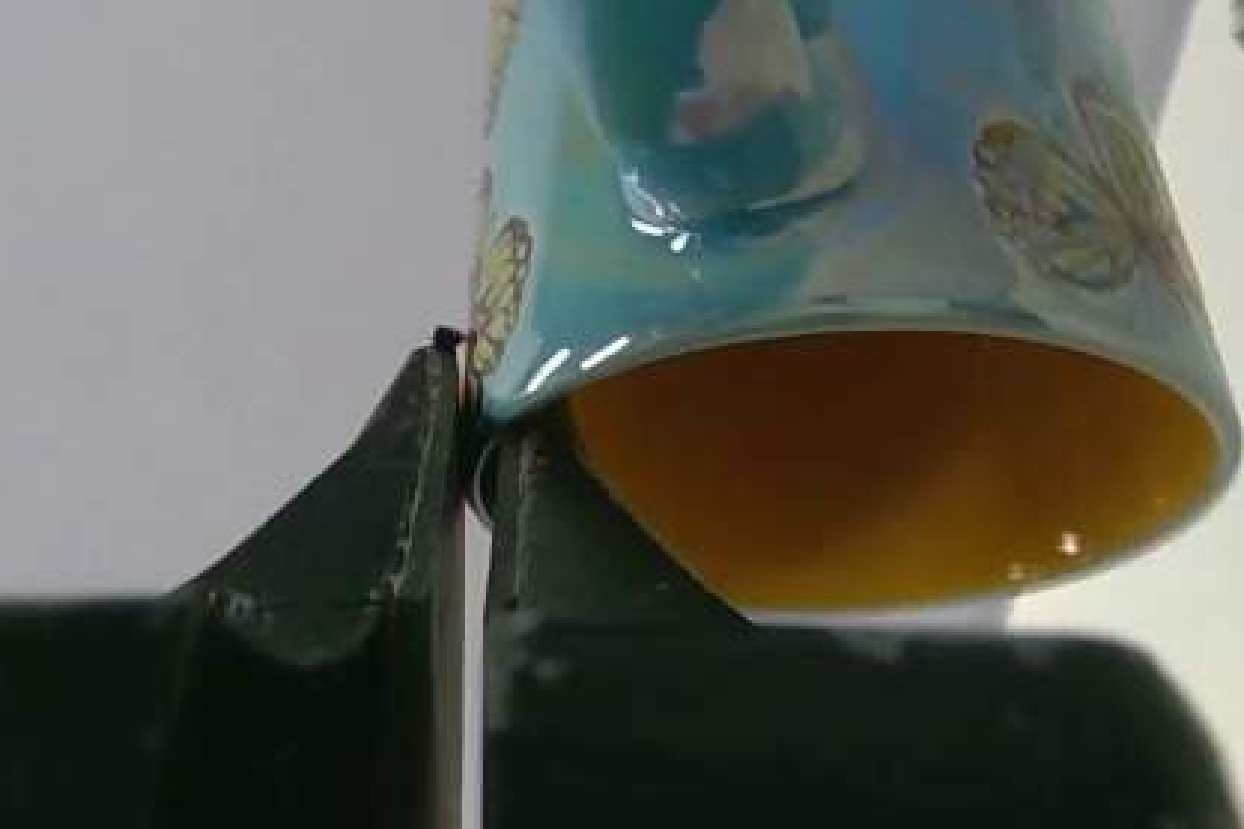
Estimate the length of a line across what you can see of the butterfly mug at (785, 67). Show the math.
Real size ≈ 7.1 cm
Endpoints: (490, 67), (1126, 67)
Size in pixels = 1126 − 490 = 636 px
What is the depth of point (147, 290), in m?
0.612
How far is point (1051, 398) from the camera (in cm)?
14.9
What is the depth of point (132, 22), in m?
0.609
